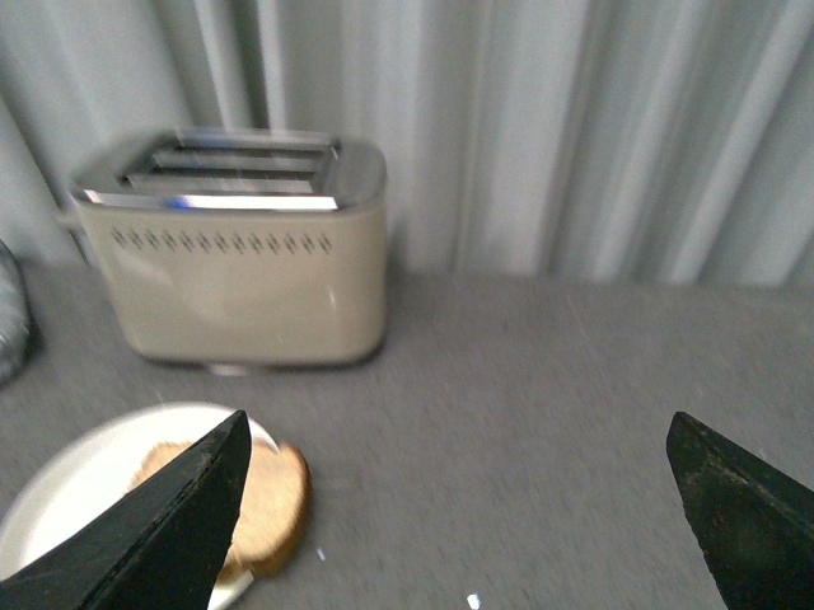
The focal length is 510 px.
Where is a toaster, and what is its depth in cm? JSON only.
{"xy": [238, 244], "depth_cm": 39.0}
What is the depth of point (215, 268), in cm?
40.2
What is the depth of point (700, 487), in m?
0.089
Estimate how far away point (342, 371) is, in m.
0.488
